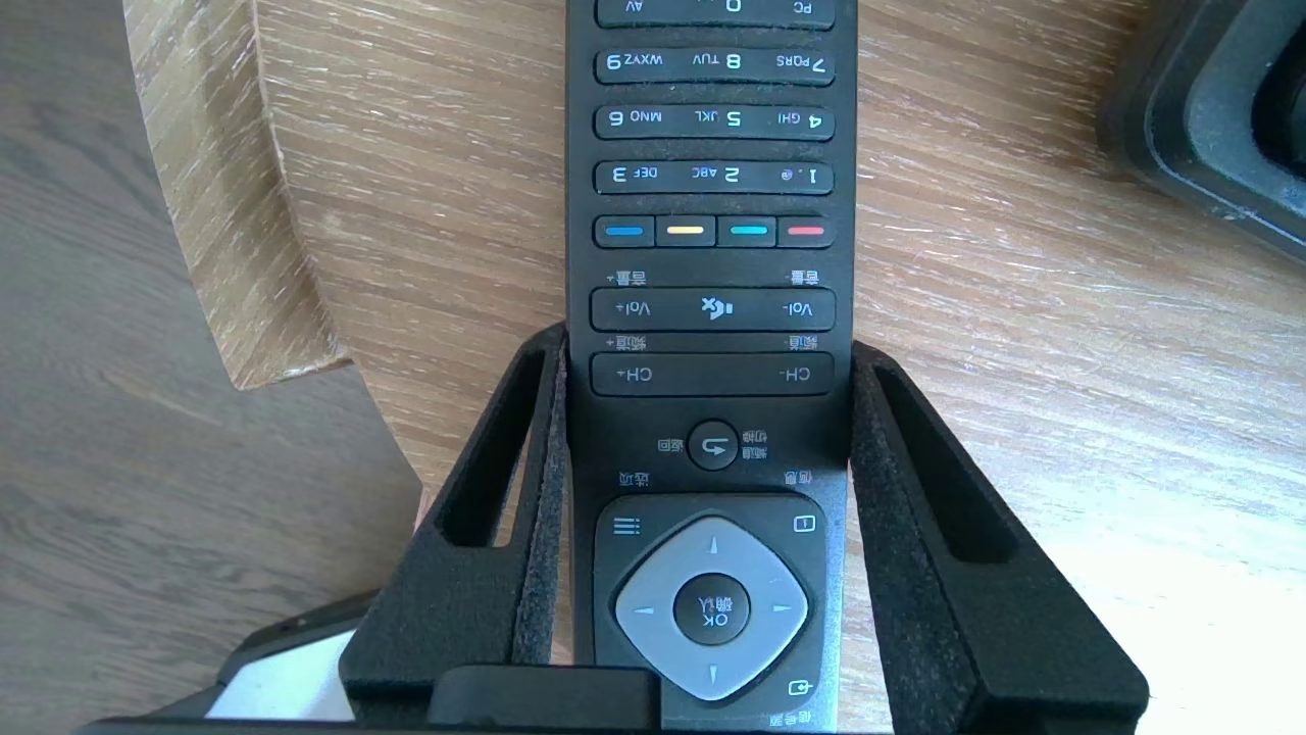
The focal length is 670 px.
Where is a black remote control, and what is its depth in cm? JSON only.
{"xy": [709, 80], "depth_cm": 11.2}
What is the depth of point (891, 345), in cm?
13.0
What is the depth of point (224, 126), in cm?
12.6
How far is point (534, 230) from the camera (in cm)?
13.7
